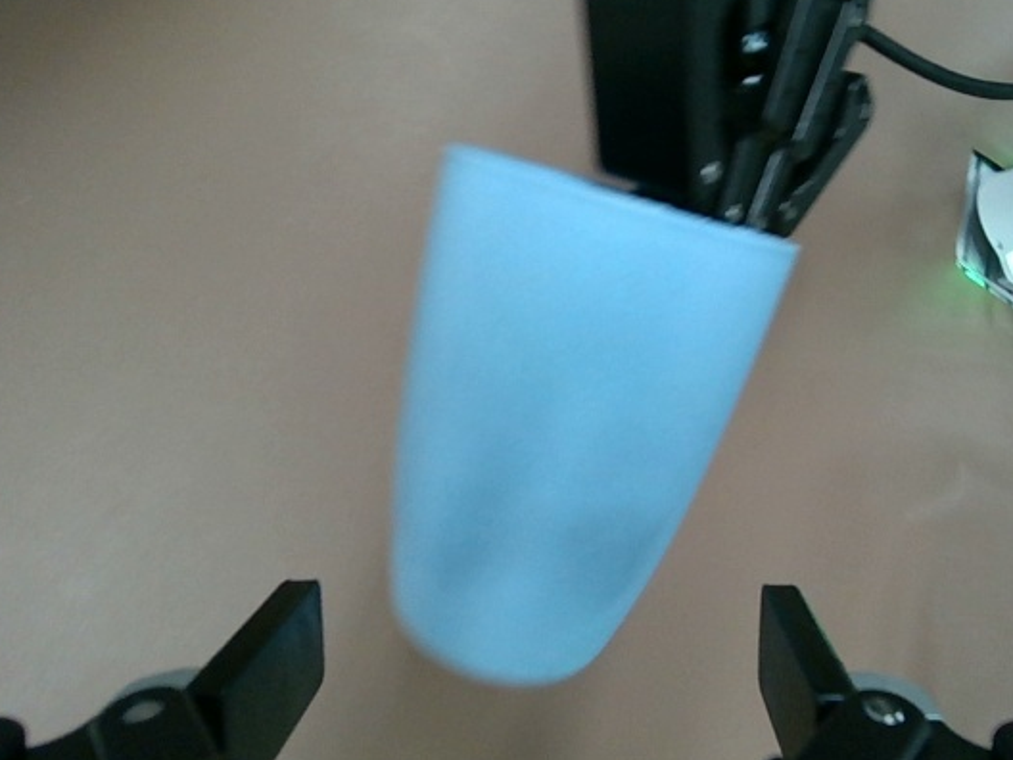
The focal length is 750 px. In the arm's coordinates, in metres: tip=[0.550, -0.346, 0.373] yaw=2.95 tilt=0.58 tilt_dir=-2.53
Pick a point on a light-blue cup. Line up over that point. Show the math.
Light-blue cup: pixel (591, 317)
Spot straight below the gripper: (446, 589)
Gap right in the image ≈ 0.017 m
Gap up in the image ≈ 0.071 m
Image right, in the arm's axes = (cos(yaw), sin(yaw)) = (cos(2.95), sin(2.95)) = (-0.982, 0.190)
Image up, in the arm's axes = (-sin(yaw), cos(yaw)) = (-0.190, -0.982)
Move = gap right × image right + gap up × image up = 0.017 × (-0.982, 0.190) + 0.071 × (-0.190, -0.982) = (-0.030, -0.066) m
New position = tip + move = (0.550, -0.346) + (-0.030, -0.066) = (0.520, -0.412) m
Distance to move = √((-0.030)² + (-0.066)²) = 0.072 m
Lined up already (within 0.02 m)? 0.072 ≥ 0.02, so no
